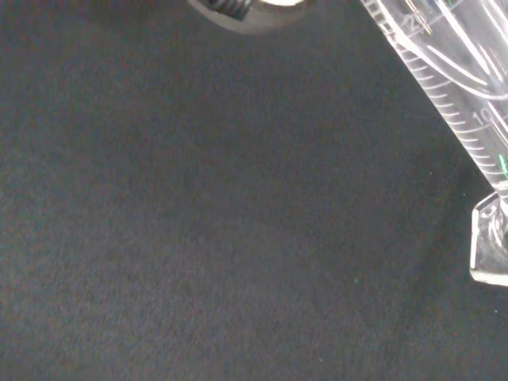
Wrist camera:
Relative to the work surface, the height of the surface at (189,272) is 0 cm.
